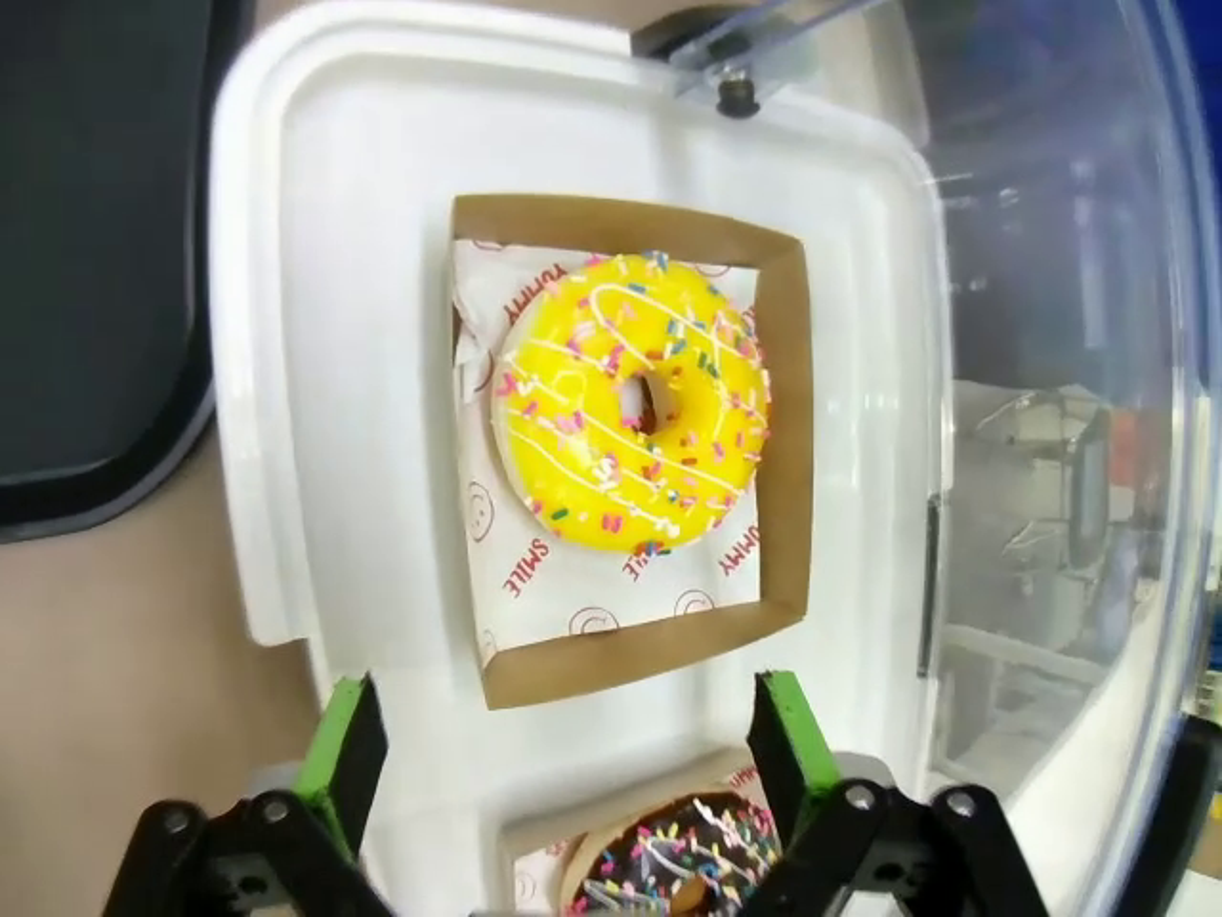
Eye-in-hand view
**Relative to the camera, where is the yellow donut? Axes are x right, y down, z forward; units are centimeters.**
(-0.1, 0.4, 19.3)

